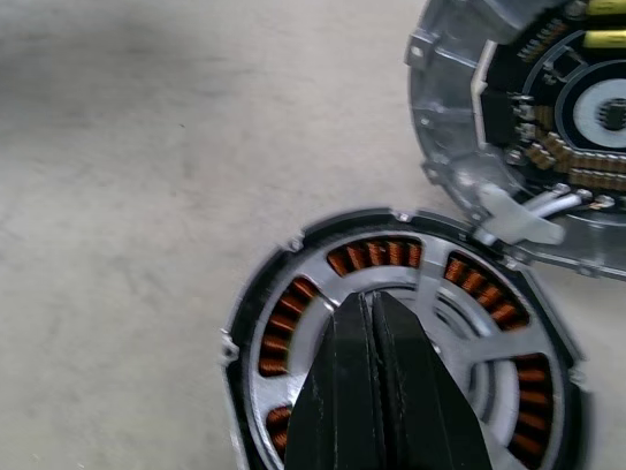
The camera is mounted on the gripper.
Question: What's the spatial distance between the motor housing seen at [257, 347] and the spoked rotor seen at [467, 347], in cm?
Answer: 5.4

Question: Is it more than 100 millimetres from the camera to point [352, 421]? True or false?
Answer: false

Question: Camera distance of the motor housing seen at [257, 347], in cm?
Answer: 11.3

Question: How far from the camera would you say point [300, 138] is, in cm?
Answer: 17.6

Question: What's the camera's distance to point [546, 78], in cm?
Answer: 9.6

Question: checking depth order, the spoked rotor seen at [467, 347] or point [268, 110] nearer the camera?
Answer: spoked rotor seen at [467, 347]

